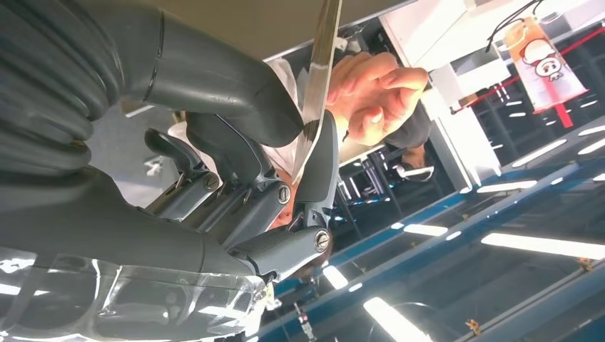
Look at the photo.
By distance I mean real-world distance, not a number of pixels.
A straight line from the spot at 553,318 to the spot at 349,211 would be 4.0 meters long.
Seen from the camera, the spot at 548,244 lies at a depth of 2.6 meters.
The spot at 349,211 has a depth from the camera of 6.0 meters.
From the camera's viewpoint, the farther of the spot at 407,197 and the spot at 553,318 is the spot at 407,197.
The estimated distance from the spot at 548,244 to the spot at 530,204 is 1.4 meters.
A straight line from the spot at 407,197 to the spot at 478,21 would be 5.8 meters long.
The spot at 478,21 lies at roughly 0.5 meters from the camera.
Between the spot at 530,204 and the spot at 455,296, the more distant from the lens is the spot at 530,204.
